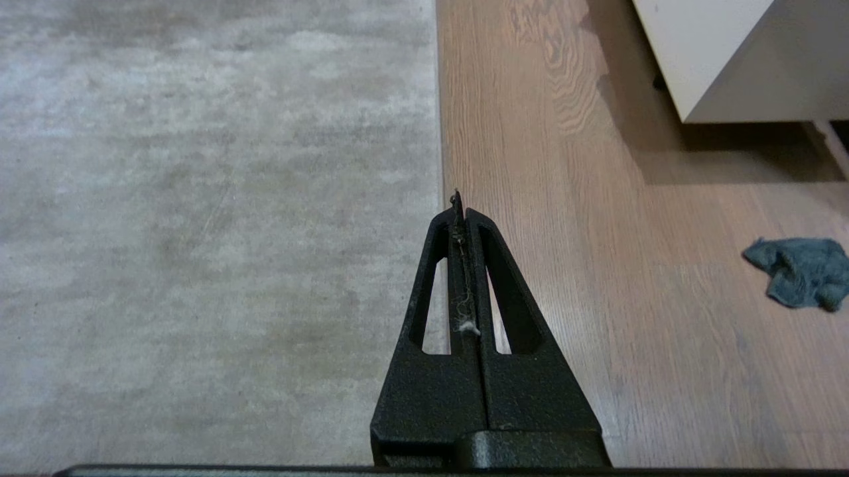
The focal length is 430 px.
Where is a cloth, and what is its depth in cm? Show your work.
Location: (799, 282)
Edges: (795, 237), (795, 308)
Apparent size = 308 − 237 = 71 px
Actual size ≈ 13.0 cm
Distance from the camera = focal length × actual size ÷ apparent size = 430 × 13.0 ÷ 71 = 78.7 cm
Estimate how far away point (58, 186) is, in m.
0.883
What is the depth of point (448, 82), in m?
1.024
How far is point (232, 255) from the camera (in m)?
0.814
